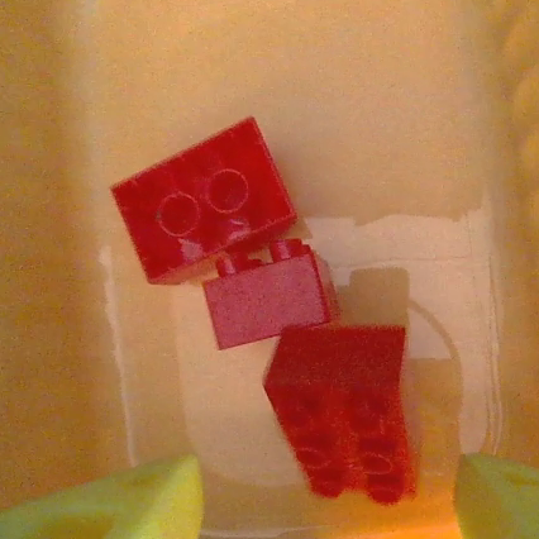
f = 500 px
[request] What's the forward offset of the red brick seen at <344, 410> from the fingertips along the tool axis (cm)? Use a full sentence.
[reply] Moving straight along its axis, the tool tip reaches the level of the red brick seen at <344, 410> after 1.8 cm.
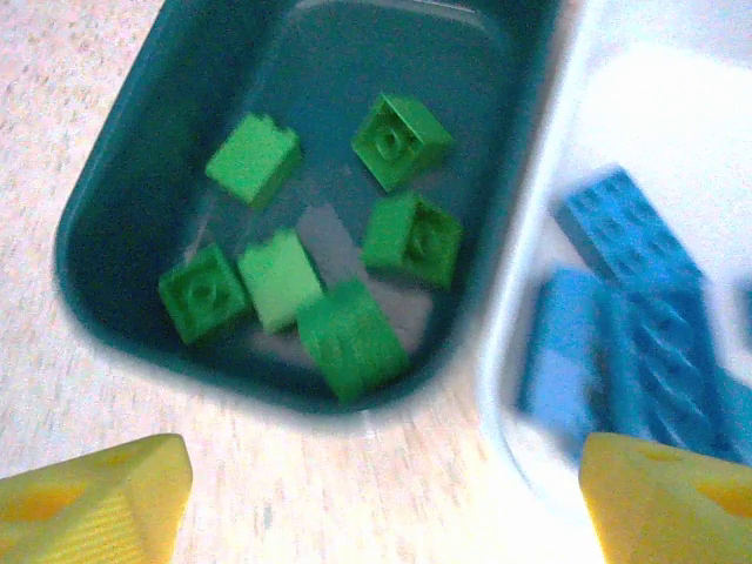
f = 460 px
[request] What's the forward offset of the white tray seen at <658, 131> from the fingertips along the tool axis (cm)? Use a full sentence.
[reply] Moving straight along its axis, the tool tip reaches the level of the white tray seen at <658, 131> after 17.9 cm.
